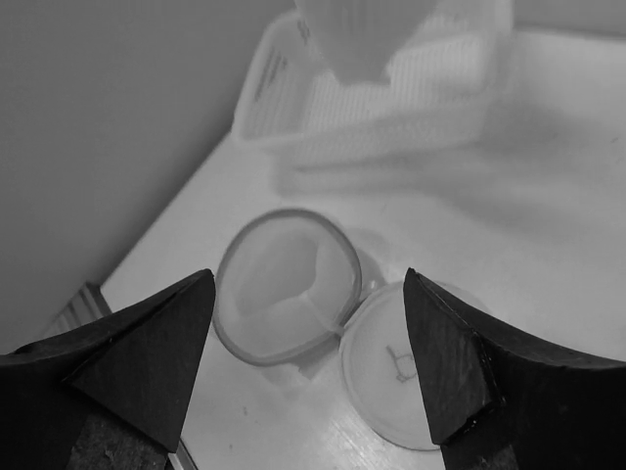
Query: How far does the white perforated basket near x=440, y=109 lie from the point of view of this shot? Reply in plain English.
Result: The depth of the white perforated basket near x=440, y=109 is 0.385 m.
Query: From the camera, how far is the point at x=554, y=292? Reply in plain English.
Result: The point at x=554, y=292 has a depth from the camera of 0.364 m.
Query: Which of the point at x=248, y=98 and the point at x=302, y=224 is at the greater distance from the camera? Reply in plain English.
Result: Between the point at x=248, y=98 and the point at x=302, y=224, the object deeper in the scene is the point at x=248, y=98.
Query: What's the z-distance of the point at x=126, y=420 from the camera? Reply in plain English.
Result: In this image, the depth of the point at x=126, y=420 is roughly 0.085 m.
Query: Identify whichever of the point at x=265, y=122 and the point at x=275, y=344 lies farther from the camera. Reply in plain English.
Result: Seen from the camera, of the point at x=265, y=122 and the point at x=275, y=344 the further one is the point at x=265, y=122.
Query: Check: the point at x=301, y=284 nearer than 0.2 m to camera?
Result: No.
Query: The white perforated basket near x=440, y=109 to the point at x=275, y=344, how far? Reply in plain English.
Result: The direct distance between the white perforated basket near x=440, y=109 and the point at x=275, y=344 works out to 0.302 m.
